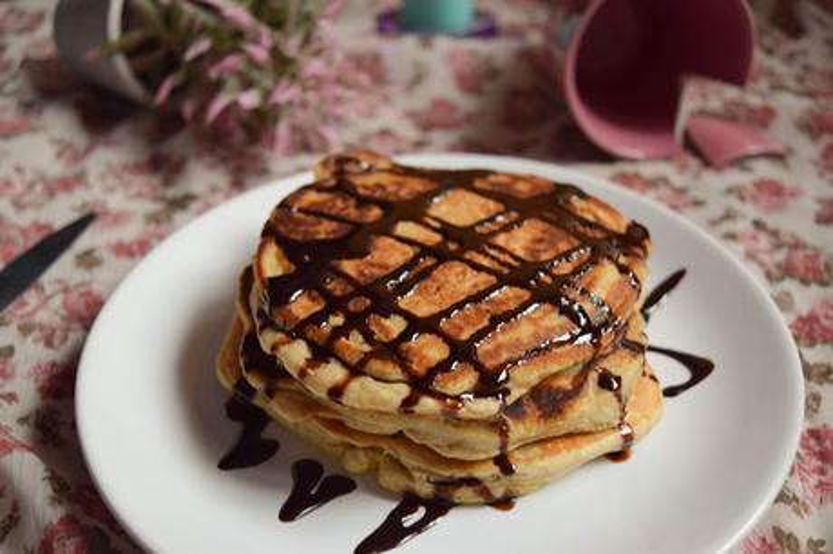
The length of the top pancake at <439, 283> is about 5.1in.
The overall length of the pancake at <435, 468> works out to 5.3in.
